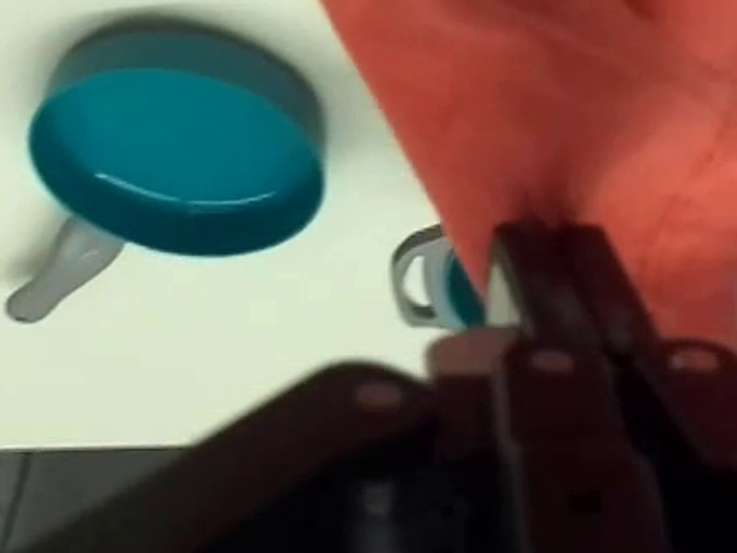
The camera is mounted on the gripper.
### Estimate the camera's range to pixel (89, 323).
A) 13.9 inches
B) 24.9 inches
B)

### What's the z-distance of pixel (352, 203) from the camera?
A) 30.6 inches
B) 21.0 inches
B)

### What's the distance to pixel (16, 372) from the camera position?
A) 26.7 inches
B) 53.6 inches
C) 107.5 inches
A)

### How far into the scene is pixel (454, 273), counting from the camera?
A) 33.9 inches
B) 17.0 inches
B)

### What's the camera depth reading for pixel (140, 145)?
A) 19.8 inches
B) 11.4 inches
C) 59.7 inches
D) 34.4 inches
A)

